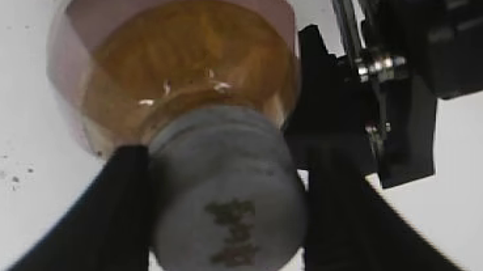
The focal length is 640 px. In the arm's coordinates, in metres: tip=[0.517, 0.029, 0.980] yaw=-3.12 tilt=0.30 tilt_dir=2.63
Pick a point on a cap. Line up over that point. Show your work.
Cap: at (228, 219)
Spot straight below the gripper: (231, 198)
Gap right in the picture: about -0.003 m
Gap up in the picture: about 0.007 m, after correcting for the viewing angle (in raw pixels, the point is below the landing spot)
Picture right, in the arm's axes = (cos(yaw), sin(yaw)) = (cos(-3.12), sin(-3.12)) = (-1.000, -0.022)
Picture up, in the arm's axes = (-sin(yaw), cos(yaw)) = (0.022, -1.000)
Move = gap right * picture right + gap up * picture up = -0.003 * (-1.000, -0.022) + 0.007 * (0.022, -1.000) = (0.003, -0.007) m
Target = tip + move = (0.517, 0.029) + (0.003, -0.007) = (0.520, 0.022) m
Distance to move = sqrt(0.003^2 + (-0.007)^2) = 0.008 m
Lined up before moving (within 0.02 m)? 0.008 < 0.02, so yes
